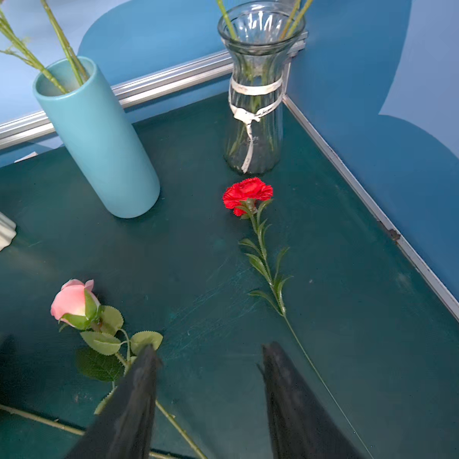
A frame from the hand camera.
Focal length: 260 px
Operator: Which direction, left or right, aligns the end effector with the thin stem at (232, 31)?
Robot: I'd say right.
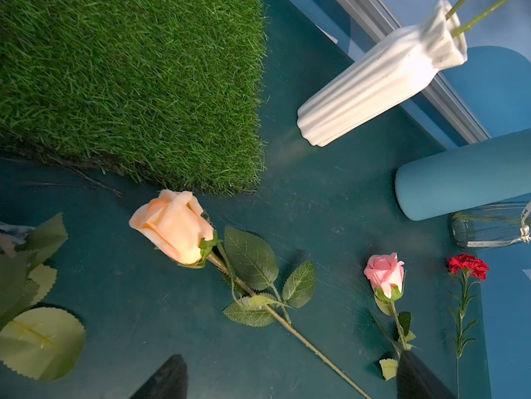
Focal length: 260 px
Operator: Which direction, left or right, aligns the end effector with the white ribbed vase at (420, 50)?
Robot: I'd say right.
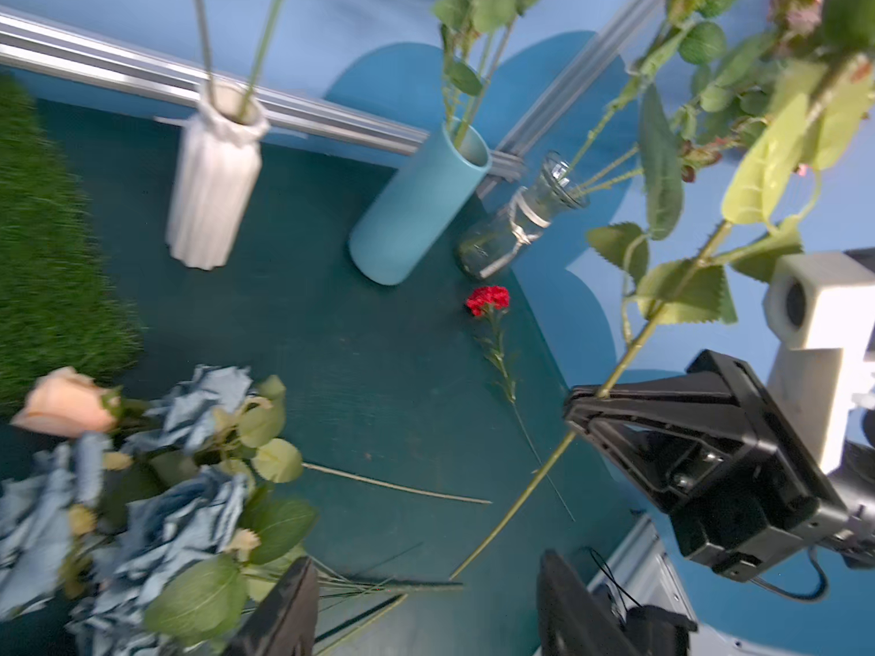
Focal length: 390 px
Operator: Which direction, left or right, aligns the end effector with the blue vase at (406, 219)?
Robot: I'd say left.
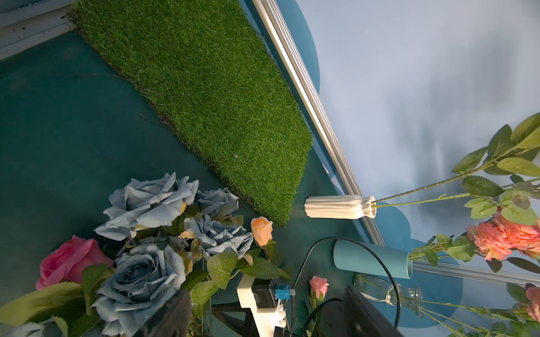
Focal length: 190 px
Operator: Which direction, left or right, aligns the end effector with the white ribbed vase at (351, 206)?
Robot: I'd say right.
